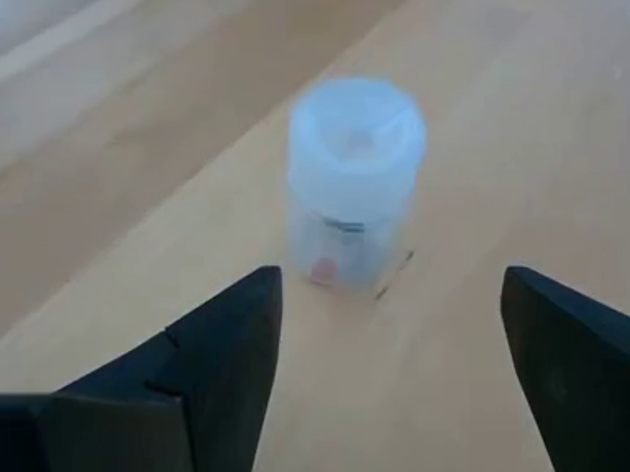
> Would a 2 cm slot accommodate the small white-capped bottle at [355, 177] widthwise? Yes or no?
No
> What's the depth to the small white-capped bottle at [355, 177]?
About 11.9 cm from the camera.
